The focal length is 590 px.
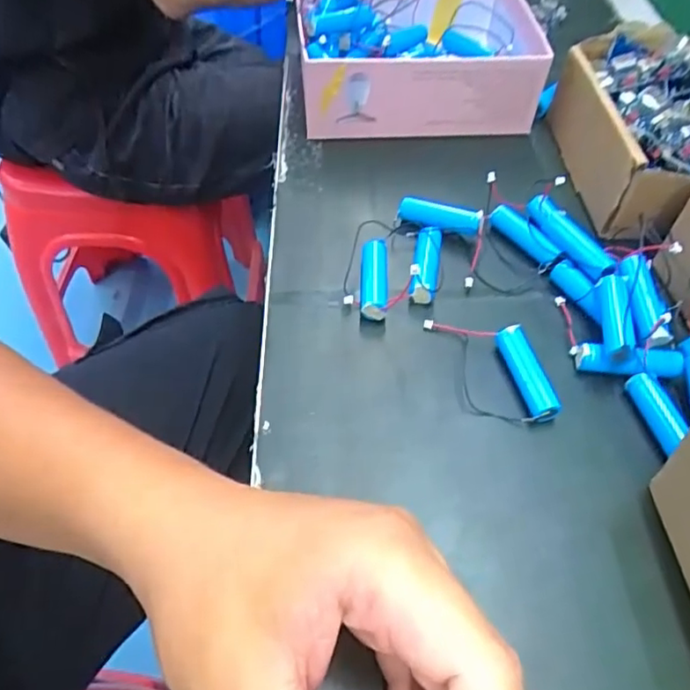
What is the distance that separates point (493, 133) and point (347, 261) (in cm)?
17.3

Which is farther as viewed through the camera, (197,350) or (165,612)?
(197,350)

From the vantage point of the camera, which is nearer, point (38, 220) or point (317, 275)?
point (317, 275)

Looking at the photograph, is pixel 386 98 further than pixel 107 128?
No

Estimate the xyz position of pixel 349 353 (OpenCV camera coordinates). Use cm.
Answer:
(0.3, 0.4, 31.3)

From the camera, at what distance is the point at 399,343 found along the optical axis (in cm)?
32.1

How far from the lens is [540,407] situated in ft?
0.92

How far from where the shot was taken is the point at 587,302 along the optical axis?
319 millimetres

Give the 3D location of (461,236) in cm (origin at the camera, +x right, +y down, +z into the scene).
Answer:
(7.2, -6.7, 36.7)

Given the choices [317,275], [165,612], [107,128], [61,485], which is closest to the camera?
[165,612]

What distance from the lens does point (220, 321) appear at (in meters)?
0.53

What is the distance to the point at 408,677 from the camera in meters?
0.20

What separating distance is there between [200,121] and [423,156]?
18.97 inches

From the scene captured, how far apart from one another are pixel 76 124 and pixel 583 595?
29.39 inches

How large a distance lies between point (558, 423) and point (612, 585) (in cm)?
7.6

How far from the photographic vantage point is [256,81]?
0.82 meters

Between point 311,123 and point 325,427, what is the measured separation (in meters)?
0.22

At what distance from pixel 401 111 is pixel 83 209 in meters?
0.63

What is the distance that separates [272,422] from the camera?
28.3 cm

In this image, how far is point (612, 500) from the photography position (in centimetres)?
26.7

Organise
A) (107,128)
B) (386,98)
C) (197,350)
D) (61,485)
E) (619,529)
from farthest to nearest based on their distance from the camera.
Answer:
(107,128), (197,350), (386,98), (619,529), (61,485)

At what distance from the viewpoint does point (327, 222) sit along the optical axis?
366 millimetres

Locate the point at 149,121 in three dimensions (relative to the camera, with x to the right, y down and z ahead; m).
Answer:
(-0.241, -0.274, 0.731)
